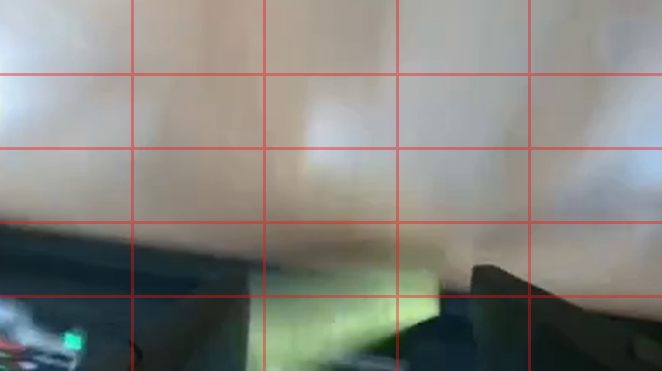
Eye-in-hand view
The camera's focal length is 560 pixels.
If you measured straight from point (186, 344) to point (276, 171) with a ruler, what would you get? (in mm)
Approximately 34 mm.
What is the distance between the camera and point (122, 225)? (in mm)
The depth is 129 mm.
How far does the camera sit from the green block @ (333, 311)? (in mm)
Estimated at 124 mm.
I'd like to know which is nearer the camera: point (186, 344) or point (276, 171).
Point (186, 344) is closer.
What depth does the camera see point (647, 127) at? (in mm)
Roughly 69 mm from the viewpoint.
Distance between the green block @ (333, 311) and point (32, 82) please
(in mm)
About 76 mm, straight-line.
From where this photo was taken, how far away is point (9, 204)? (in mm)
I'd say 126 mm.
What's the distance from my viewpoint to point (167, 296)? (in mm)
135 mm, roughly.
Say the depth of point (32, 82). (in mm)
Roughly 80 mm.
